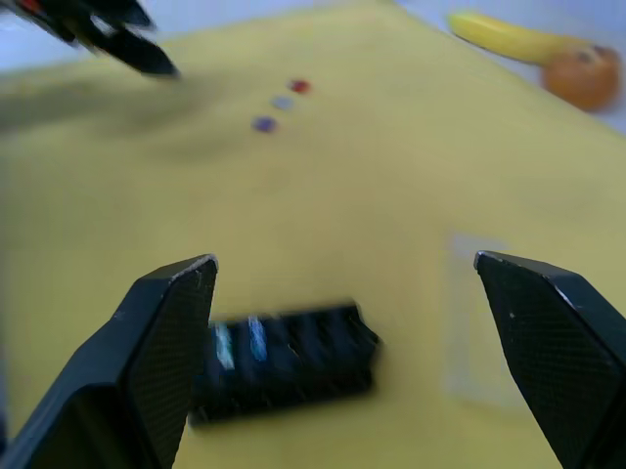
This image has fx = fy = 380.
Question: Compute the depth of pixel (307, 382) in camera coordinates. A rough figure will do.
Answer: 181 millimetres

Question: How far is pixel (496, 289) from where the picture was taken? A rough figure will do.
Answer: 97 millimetres

Question: In three-dimensional space, how far apart are pixel (307, 382) and pixel (296, 413)? A rough figure will do.
Answer: 15 millimetres

Question: Is pixel (101, 40) less than 100 millimetres away from where the picture was taken? Reply YES or NO.
Answer: NO

Question: Give me the depth of pixel (296, 413). A rough figure will do.
Answer: 180 millimetres

Question: Looking at this photo, what's the depth of pixel (468, 27)? A rough figure will do.
Answer: 531 millimetres

Question: Which is closer to where the photo was taken from, pixel (549, 400) or pixel (311, 307)?
Answer: pixel (549, 400)

